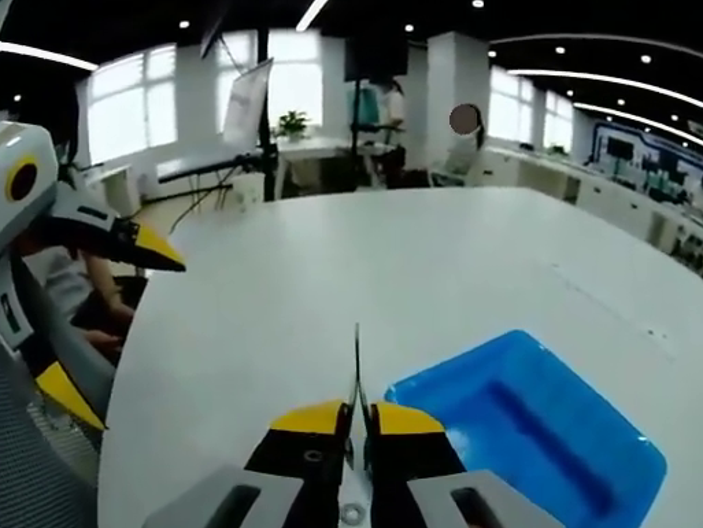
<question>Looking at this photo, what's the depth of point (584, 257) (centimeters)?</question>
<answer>~41.9 centimeters.</answer>
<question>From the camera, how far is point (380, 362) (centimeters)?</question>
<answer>~23.3 centimeters.</answer>
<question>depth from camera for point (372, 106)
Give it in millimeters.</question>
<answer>~1589 millimeters.</answer>
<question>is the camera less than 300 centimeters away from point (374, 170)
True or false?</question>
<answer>True.</answer>
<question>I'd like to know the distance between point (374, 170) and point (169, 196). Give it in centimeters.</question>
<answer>~335.2 centimeters.</answer>
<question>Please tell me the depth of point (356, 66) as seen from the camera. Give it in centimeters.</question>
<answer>~156.7 centimeters.</answer>
